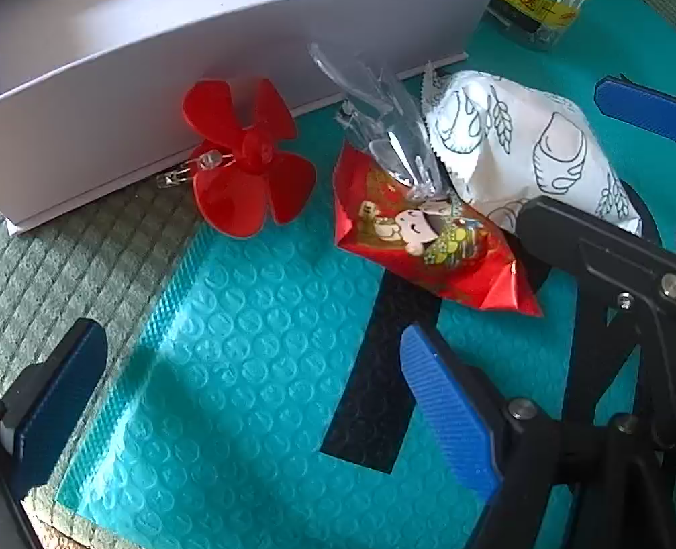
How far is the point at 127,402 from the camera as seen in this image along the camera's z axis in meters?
0.109

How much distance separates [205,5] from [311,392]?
17.6cm

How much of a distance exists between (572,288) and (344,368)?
0.113 meters

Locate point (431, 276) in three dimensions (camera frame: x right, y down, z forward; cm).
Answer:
(2.9, 0.1, 12.4)

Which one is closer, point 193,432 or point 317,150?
point 193,432

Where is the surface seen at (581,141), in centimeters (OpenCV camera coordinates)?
(8.2, -3.9, 11.4)

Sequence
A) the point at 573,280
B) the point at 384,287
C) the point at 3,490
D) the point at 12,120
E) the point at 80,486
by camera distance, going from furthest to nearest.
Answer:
the point at 573,280 > the point at 384,287 > the point at 80,486 > the point at 12,120 > the point at 3,490

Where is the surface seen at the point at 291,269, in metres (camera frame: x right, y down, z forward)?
(-0.015, -0.002, 0.132)

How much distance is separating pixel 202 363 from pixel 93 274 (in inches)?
1.87

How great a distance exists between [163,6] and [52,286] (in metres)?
0.142

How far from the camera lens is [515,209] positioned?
124 mm

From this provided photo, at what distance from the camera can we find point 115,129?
0.333ft

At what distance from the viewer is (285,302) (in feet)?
0.422

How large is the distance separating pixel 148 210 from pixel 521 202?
0.406ft

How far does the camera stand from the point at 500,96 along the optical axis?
0.112m

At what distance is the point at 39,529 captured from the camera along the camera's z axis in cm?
9.8

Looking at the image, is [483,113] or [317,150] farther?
[317,150]

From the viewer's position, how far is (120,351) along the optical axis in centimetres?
11.6

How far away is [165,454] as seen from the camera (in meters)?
0.106

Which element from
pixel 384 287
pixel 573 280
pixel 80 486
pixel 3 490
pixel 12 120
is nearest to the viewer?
pixel 3 490

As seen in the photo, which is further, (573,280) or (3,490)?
(573,280)

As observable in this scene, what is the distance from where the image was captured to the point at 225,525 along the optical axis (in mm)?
103

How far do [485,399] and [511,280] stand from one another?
4.8 centimetres
